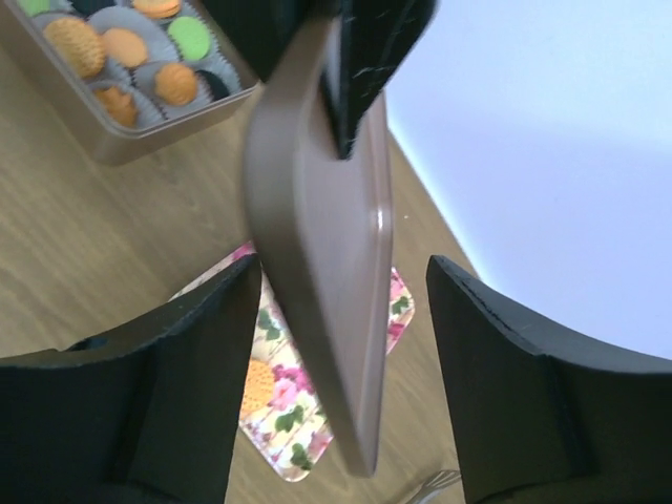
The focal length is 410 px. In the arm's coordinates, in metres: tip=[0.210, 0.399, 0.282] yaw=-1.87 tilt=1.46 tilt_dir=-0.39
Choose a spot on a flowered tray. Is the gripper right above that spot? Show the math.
Flowered tray: pixel (290, 433)
Where the gripper would land: (132, 405)
Error right in the picture: about 0.147 m
Error up in the picture: about -0.007 m
Picture right, in the arm's axes = (cos(yaw), sin(yaw)) = (cos(-1.87), sin(-1.87)) = (-0.295, -0.956)
Picture up, in the arm's axes = (-sin(yaw), cos(yaw)) = (0.956, -0.295)
Move = error right * picture right + error up * picture up = 0.147 * (-0.295, -0.956) + (-0.007) * (0.956, -0.295) = (-0.050, -0.138) m
Target = tip + move = (0.210, 0.399) + (-0.050, -0.138) = (0.160, 0.261) m
Length of the move = sqrt((-0.050)^2 + (-0.138)^2) = 0.147 m
Lined up (within 0.02 m)? 0.147 >= 0.02, so no
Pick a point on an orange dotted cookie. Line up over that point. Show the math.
Orange dotted cookie: pixel (259, 382)
Where the gripper would land: (132, 405)
Error right in the picture: about 0.101 m
Error up in the picture: about 0.031 m
Picture right, in the arm's axes = (cos(yaw), sin(yaw)) = (cos(-1.87), sin(-1.87)) = (-0.295, -0.956)
Picture up, in the arm's axes = (-sin(yaw), cos(yaw)) = (0.956, -0.295)
Move = error right * picture right + error up * picture up = 0.101 * (-0.295, -0.956) + 0.031 * (0.956, -0.295) = (0.000, -0.106) m
Target = tip + move = (0.210, 0.399) + (0.000, -0.106) = (0.210, 0.293) m
Length of the move = sqrt(0.000^2 + (-0.106)^2) = 0.106 m
Lined up to begin with (within 0.02 m)? 0.106 >= 0.02, so no
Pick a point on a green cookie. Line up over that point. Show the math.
Green cookie: pixel (187, 32)
Where the gripper would land: (132, 405)
Error right in the picture: about -0.054 m (measured in the arm's xy plane; from this camera angle, the point appears right of the landing spot)
Error up in the picture: about 0.364 m
Picture right, in the arm's axes = (cos(yaw), sin(yaw)) = (cos(-1.87), sin(-1.87)) = (-0.295, -0.956)
Picture up, in the arm's axes = (-sin(yaw), cos(yaw)) = (0.956, -0.295)
Move = error right * picture right + error up * picture up = -0.054 * (-0.295, -0.956) + 0.364 * (0.956, -0.295) = (0.364, -0.056) m
Target = tip + move = (0.210, 0.399) + (0.364, -0.056) = (0.574, 0.343) m
Length of the move = sqrt(0.364^2 + (-0.056)^2) = 0.368 m
Lined up to begin with (within 0.02 m)? 0.368 >= 0.02, so no
